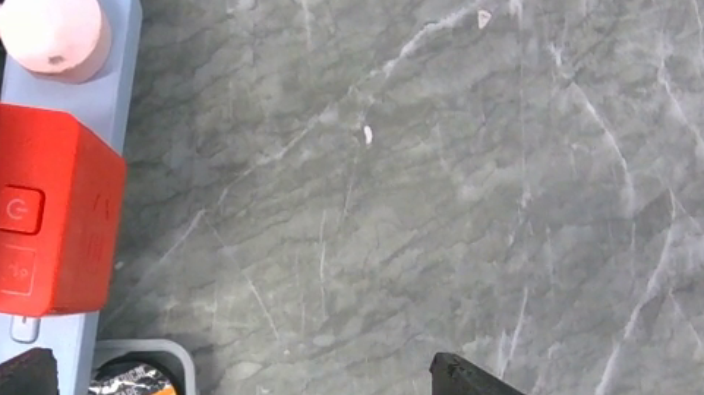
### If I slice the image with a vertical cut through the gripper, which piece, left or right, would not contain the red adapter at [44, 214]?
right

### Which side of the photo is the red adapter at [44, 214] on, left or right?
left

